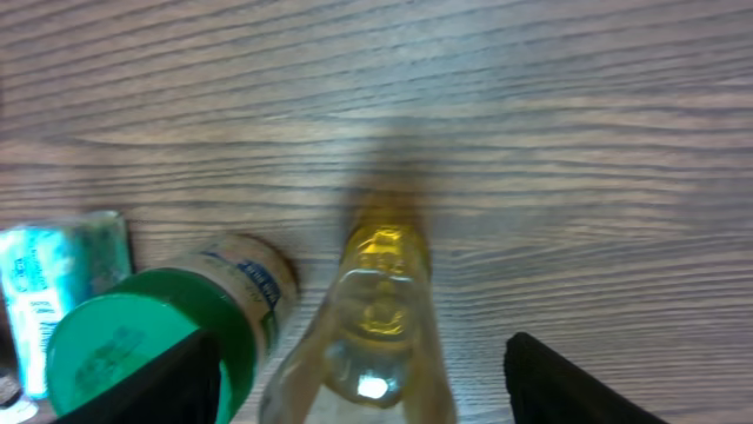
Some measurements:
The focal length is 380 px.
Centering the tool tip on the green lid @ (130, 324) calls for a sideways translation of 7.9 cm left.
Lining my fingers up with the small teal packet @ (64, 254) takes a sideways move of 13.5 cm left.
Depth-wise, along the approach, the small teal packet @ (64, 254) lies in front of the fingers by 6.9 cm.
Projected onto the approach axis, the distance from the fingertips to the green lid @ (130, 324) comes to 2.4 cm.
